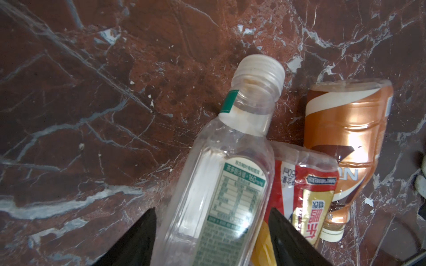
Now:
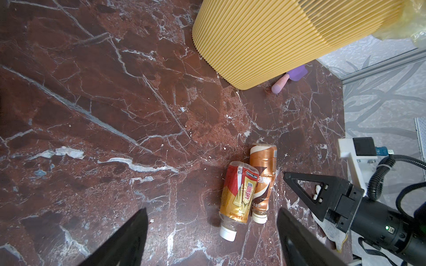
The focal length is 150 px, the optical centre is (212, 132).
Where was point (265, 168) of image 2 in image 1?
[356, 149]
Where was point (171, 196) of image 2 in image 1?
hidden
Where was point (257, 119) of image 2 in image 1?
[319, 22]
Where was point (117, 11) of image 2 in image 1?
out of view
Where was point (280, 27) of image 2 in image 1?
out of view
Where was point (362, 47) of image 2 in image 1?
out of view
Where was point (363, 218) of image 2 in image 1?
out of view
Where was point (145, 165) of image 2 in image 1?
[54, 201]
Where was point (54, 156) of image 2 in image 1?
out of view
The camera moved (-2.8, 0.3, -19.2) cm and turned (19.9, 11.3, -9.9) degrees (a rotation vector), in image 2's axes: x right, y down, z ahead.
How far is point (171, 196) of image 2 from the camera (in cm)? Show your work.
Match in image 1: hidden, so can't triangulate
Estimated depth ~ 27.3 cm
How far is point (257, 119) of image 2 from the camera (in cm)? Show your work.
Match in image 1: (319, 22)
Lens distortion: small, but non-square pixels can throw off triangulation
Estimated depth ~ 40.5 cm
